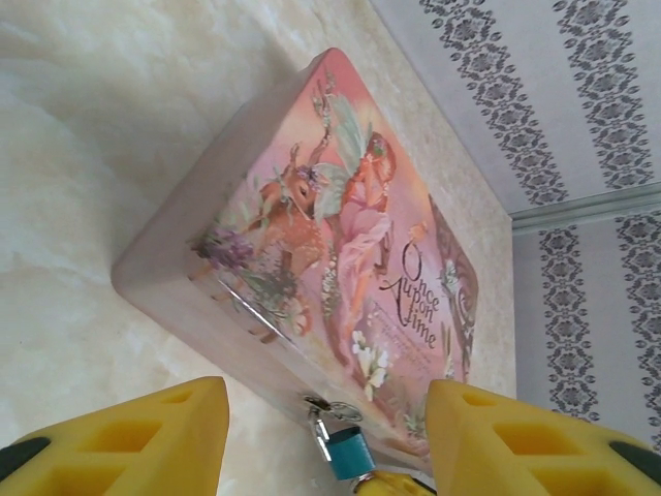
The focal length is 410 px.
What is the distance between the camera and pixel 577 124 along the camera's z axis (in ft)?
2.131

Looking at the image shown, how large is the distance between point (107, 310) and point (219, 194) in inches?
3.48

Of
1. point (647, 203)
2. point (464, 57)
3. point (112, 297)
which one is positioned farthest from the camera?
point (647, 203)

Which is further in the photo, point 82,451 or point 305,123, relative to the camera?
point 305,123

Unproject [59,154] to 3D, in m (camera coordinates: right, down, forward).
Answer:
(-0.129, -0.047, 0.196)

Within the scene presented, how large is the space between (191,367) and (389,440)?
0.123m

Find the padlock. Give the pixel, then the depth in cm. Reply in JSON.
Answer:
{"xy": [347, 452], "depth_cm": 23.3}

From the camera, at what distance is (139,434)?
7.2cm

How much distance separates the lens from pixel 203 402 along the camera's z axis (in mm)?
78

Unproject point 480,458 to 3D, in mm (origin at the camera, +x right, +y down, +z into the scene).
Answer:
(25, 33, 64)

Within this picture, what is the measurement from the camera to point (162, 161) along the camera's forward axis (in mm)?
239

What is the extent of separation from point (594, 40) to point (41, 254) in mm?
659

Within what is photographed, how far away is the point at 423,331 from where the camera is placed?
0.903 ft

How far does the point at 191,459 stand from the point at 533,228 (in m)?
0.917

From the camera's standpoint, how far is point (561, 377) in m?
0.708

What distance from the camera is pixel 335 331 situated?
0.669 feet

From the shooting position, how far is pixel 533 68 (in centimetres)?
57.8

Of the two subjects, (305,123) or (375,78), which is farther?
(375,78)
